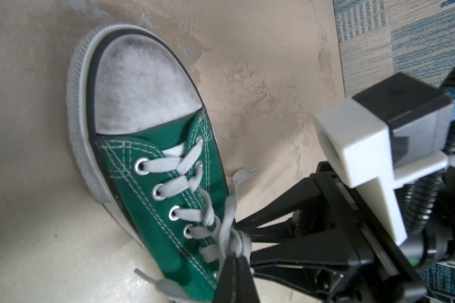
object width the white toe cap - 51 mm.
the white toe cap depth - 107 mm.
